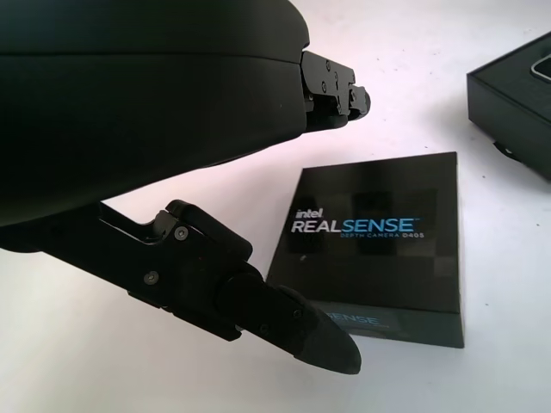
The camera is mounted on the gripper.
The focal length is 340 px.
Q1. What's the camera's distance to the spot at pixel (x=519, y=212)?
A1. 17.9 cm.

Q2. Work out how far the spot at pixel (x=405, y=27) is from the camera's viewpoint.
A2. 30.2 cm.

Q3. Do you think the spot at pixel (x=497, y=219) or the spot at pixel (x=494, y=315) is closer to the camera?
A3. The spot at pixel (x=494, y=315).

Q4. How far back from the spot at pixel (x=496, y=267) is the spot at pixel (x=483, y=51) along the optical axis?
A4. 8.4 cm.

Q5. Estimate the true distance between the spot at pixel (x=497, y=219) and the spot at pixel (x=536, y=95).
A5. 6.6 cm.

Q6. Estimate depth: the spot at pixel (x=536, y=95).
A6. 17.1 cm.

